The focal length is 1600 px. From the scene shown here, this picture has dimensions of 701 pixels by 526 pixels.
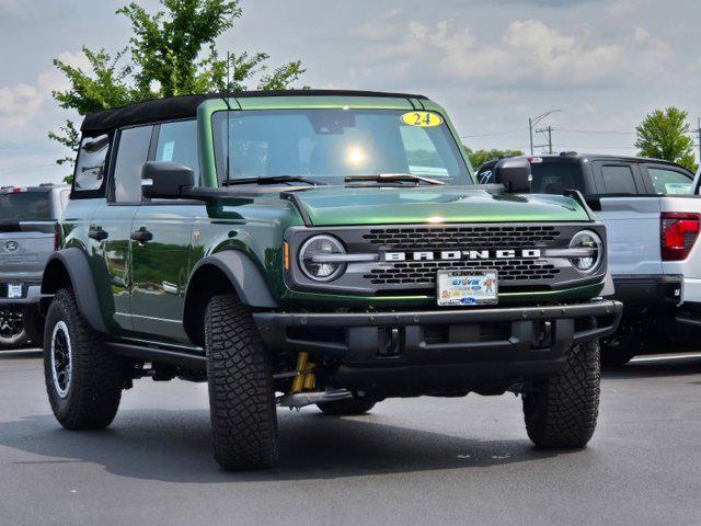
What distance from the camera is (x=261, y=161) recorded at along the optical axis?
29.8ft

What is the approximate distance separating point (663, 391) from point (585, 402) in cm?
415

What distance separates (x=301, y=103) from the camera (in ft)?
31.1

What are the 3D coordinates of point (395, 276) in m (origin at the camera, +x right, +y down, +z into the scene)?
(0.22, 0.07, 7.81)

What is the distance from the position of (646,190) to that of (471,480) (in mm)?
9887

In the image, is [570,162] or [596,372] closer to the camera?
[596,372]

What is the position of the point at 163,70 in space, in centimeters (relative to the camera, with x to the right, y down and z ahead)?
(-374, -385, 3203)

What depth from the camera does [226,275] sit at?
827 centimetres

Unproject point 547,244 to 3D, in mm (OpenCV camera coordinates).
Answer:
(1011, -93, 8227)

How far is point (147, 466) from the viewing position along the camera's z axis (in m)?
8.80

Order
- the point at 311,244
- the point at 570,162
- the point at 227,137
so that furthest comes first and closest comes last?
the point at 570,162, the point at 227,137, the point at 311,244

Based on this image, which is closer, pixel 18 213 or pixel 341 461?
pixel 341 461

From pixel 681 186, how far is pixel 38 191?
7609mm

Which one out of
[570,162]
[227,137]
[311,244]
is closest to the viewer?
[311,244]

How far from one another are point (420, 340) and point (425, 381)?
0.30 metres

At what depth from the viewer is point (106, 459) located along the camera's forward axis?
9117 millimetres

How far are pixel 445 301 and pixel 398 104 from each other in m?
2.32

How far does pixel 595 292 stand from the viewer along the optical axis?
837cm

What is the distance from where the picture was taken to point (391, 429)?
10422 mm

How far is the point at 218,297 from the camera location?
8.25 meters

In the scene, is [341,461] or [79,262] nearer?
[341,461]

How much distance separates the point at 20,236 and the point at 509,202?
11.2 m

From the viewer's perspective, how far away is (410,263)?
25.7 ft
